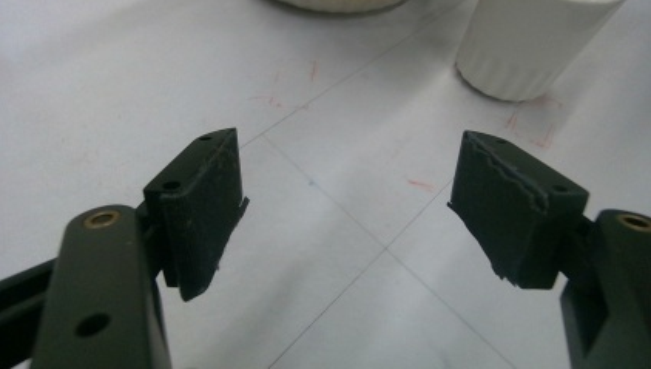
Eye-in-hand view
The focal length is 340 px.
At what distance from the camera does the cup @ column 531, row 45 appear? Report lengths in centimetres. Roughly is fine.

I'd say 17 centimeters.

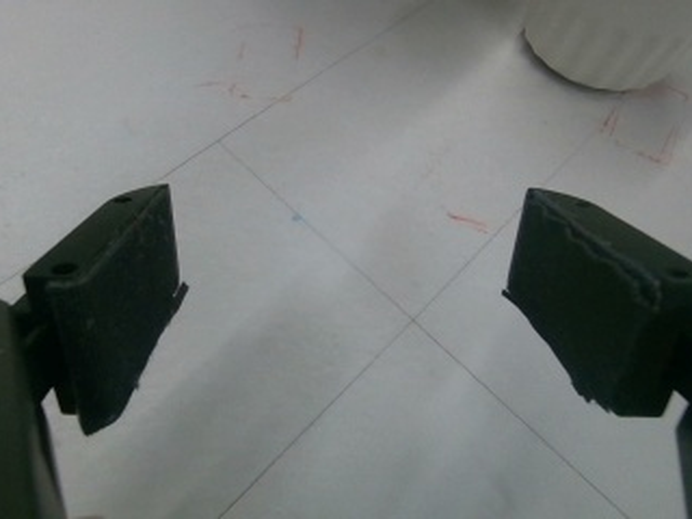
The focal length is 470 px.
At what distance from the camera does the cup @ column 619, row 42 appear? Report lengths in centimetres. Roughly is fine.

I'd say 17 centimeters.

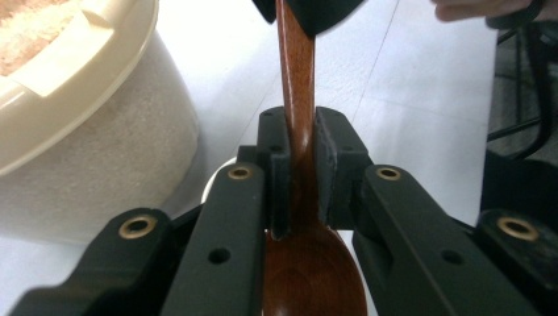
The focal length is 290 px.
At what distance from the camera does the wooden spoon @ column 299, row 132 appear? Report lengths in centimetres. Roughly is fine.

I'd say 10 centimeters.

